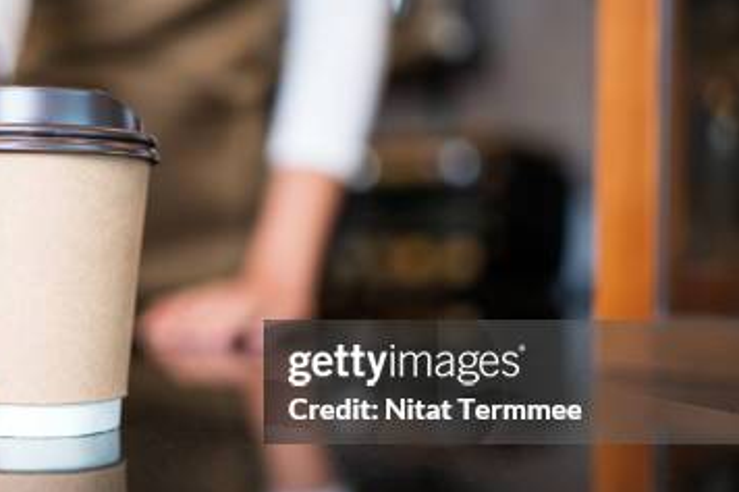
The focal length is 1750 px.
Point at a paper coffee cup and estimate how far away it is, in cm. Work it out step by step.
Position in the image: (40, 250)
Endpoints: (32, 88), (57, 432)
Span in pixels = √((57 − 32)² + (432 − 88)²) = 345 px
True span ≈ 13.0 cm
Depth = focal length × true span ÷ span in pixels = 1750 × 13.0 ÷ 345 = 65.9 cm
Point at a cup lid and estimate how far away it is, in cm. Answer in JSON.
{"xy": [36, 123], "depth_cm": 64.2}
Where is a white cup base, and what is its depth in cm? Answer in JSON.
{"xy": [44, 420], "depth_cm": 67.6}
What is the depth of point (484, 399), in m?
0.687
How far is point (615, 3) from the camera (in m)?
0.836
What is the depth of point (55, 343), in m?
0.663
